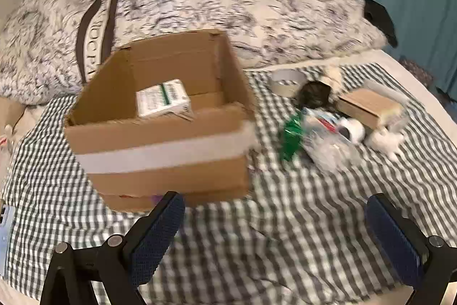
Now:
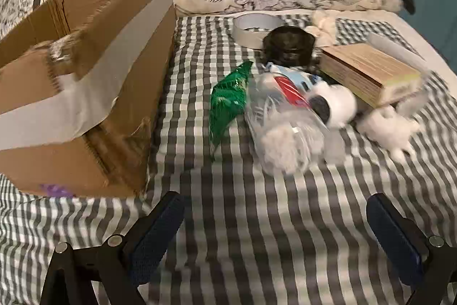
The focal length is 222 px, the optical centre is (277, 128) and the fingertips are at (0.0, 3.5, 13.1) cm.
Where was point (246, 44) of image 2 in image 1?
[281, 94]
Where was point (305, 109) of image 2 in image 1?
[338, 135]
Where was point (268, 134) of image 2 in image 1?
[318, 151]
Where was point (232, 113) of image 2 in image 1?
[297, 141]
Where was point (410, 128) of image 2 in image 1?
[398, 139]
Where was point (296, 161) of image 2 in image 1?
[336, 165]
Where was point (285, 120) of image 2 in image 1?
[326, 142]
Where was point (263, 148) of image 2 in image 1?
[317, 159]
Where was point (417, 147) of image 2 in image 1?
[404, 150]
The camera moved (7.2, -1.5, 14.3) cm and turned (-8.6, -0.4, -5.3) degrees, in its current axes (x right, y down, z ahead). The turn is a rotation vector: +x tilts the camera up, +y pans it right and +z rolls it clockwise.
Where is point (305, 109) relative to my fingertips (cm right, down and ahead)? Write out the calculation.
Same point in image 1: (338, 135)
Lens distortion: small
With the camera's turn undone = (338, 135) rotated by (8.6, 0.4, 5.3) degrees = (341, 107)
Disparity in x = 341 - 305 = 36 px
Pixels from centre = 341 - 277 = 64 px
Depth = (focal length * move right - pixels from centre * move ahead) / disparity = (222 * 7.2 - 64 * 14.3) / 36 = (1598.4 - 915.2) / 36 = 683.2 / 36 = 19.0 cm
Right of the camera = (x - centre x) * depth / focal length = (305 - 277) * 19.0 / 222 = 2.4 cm
Down from the camera = (y - centre y) * depth / focal length = (109 - 128) * 19.0 / 222 = -1.6 cm
From the fingertips = (right, down, depth) - fingertips = (2.4, -1.6, 19.0) - (0.0, 3.5, 13.1) = (2.4, -5.1, 5.9) cm
Would closing now pinch that exact spot? no
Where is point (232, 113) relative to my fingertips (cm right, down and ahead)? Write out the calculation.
Same point in image 1: (297, 141)
Lens distortion: small
With the camera's turn undone = (297, 141) rotated by (8.6, 0.4, 5.3) degrees = (299, 110)
Disparity in x = 299 - 232 = 67 px
Pixels from centre = 299 - 277 = 22 px
Depth = (focal length * move right - pixels from centre * move ahead) / disparity = (222 * 7.2 - 22 * 14.3) / 67 = (1598.4 - 314.6) / 67 = 1283.8 / 67 = 19.2 cm
Right of the camera = (x - centre x) * depth / focal length = (232 - 277) * 19.2 / 222 = -3.9 cm
Down from the camera = (y - centre y) * depth / focal length = (113 - 128) * 19.2 / 222 = -1.3 cm
From the fingertips = (right, down, depth) - fingertips = (-3.9, -1.3, 19.2) - (0.0, 3.5, 13.1) = (-3.9, -4.8, 6.1) cm
Would closing now pinch that exact spot? no
